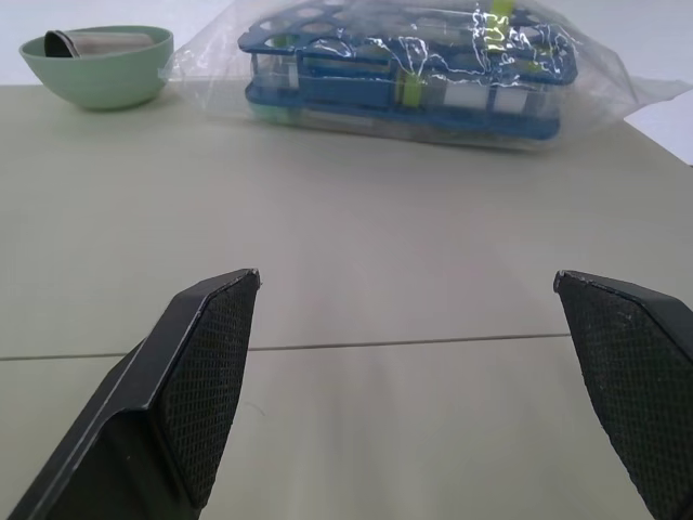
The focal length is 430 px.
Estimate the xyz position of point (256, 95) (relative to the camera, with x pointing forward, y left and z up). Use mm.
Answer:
(399, 80, 154)

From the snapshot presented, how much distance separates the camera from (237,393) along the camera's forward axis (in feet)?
0.278

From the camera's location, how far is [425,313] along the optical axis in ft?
0.733

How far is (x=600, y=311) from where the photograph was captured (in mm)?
84

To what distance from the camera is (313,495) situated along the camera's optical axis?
5.76 inches

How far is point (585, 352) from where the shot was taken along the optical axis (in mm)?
90

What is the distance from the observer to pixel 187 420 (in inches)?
2.51

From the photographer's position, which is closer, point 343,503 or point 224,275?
point 224,275

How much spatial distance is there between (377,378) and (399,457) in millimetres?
38

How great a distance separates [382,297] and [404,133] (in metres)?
0.216

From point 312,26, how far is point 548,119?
224 millimetres

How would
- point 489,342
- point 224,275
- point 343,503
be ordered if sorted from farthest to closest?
point 489,342 > point 343,503 > point 224,275

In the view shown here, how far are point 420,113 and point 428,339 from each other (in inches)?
9.20

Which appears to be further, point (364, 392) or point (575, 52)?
point (575, 52)

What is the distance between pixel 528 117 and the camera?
1.175 ft

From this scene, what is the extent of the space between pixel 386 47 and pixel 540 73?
0.128 meters

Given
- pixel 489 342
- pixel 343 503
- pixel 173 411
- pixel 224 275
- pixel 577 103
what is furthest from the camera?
pixel 577 103

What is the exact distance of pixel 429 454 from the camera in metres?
0.159

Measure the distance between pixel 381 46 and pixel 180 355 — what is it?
36.4 centimetres

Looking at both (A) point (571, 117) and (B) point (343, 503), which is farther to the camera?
(A) point (571, 117)

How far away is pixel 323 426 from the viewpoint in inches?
6.67

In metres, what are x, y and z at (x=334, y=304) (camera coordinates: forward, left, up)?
(0.228, 0.004, -0.024)

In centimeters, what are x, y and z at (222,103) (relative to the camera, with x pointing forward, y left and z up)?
(42.8, 11.9, 15.7)
